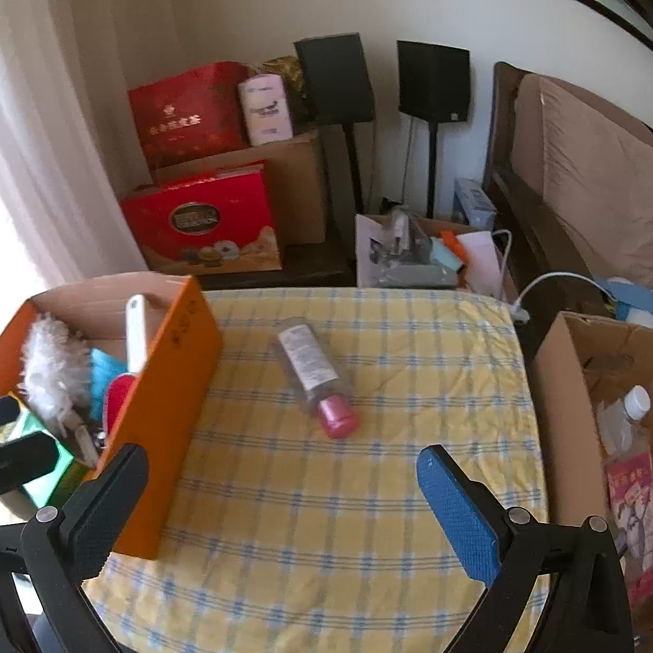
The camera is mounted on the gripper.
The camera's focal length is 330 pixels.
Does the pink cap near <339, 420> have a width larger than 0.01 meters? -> Yes.
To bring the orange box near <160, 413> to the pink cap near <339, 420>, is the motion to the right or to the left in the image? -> Right.
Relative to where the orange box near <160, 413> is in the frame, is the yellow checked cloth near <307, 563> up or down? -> Down.
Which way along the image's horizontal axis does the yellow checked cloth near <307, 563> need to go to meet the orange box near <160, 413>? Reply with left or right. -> Left.
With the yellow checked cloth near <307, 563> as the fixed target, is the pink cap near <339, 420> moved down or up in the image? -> Down.
